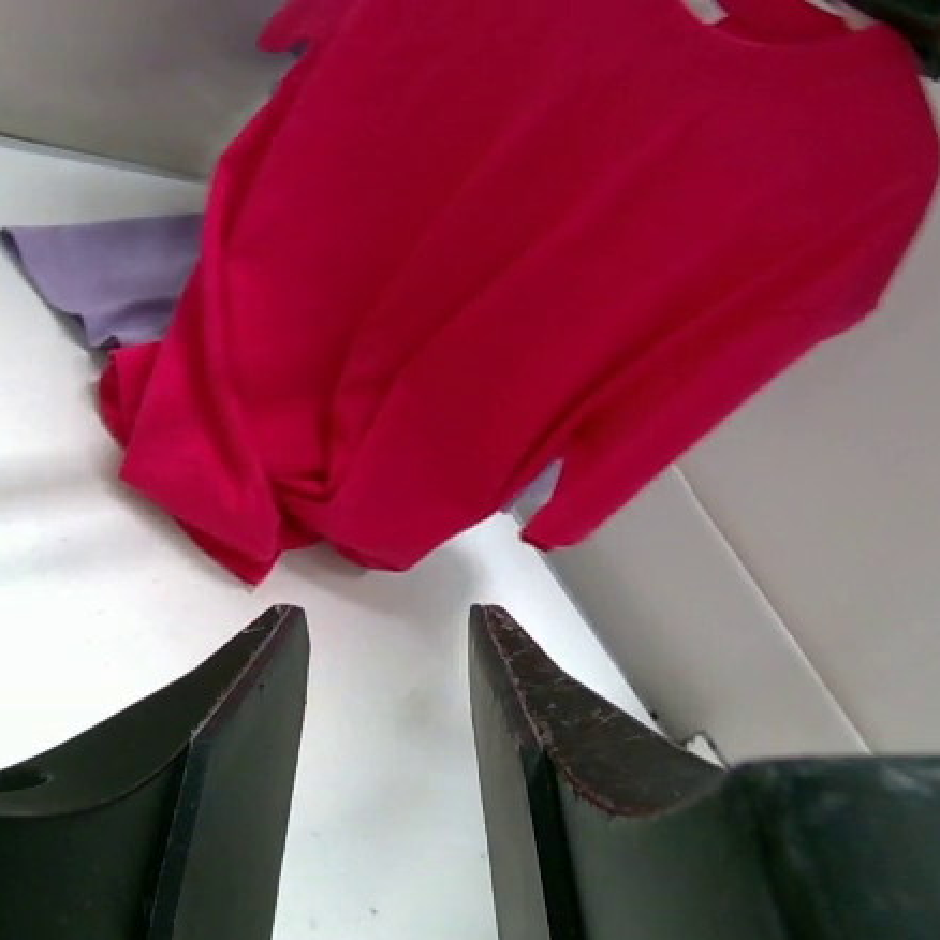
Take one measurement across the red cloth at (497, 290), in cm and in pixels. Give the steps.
Actual size ≈ 41.6 cm
Opposite edges: (187, 290), (880, 290)
Apparent size = 880 - 187 = 693 px
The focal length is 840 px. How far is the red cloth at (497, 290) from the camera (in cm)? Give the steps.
Depth = focal length * actual size / apparent size = 840 * 41.6 / 693 = 50.4 cm
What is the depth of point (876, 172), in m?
0.420
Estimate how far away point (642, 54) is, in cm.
47.6
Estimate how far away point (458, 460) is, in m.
0.561
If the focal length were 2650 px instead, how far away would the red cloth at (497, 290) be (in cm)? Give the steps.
Depth = focal length * actual size / apparent size = 2650 * 41.6 / 693 = 159.1 cm
